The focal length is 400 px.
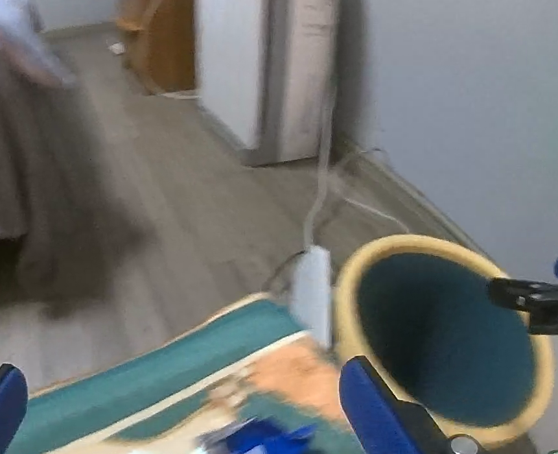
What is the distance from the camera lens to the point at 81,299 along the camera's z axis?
2.061 feet

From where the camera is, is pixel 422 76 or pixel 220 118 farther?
pixel 220 118

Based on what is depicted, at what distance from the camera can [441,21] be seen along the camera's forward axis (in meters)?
0.71

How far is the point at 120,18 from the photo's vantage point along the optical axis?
59.45 inches

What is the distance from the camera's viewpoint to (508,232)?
712mm

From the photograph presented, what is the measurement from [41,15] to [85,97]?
5.379 ft

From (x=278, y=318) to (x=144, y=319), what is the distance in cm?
34.3

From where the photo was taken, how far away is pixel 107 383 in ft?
0.91

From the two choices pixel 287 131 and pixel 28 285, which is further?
pixel 287 131

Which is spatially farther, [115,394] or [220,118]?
[220,118]

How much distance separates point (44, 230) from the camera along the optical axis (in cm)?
59.4

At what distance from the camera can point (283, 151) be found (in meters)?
1.07

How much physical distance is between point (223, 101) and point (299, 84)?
247 millimetres

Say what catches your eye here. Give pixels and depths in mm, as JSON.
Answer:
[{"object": "rug", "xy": [120, 385], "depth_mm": 279}, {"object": "power strip", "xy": [315, 281], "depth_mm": 651}, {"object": "white appliance", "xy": [269, 54], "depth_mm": 883}]

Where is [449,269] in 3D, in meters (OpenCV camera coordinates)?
(0.211, 0.047, 0.456)

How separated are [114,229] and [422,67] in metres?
0.76

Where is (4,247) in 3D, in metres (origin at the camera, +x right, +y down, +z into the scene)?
(-0.568, 0.036, 0.693)

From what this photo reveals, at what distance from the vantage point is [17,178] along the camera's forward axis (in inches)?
20.47
